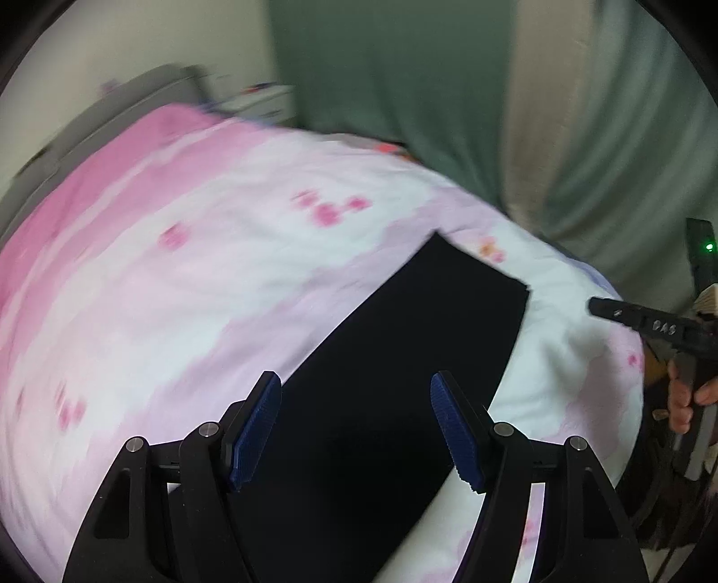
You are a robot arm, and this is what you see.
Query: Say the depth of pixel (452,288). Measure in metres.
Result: That's 0.363 metres.
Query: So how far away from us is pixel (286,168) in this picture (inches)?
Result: It's 18.1 inches away.
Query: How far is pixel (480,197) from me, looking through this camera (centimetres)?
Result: Roughly 112.9 centimetres.
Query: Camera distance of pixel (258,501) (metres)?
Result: Estimated at 0.222 metres.
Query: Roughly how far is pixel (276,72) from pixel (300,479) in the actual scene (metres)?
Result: Looks like 2.149 metres.
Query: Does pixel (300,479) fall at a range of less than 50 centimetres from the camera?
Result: yes
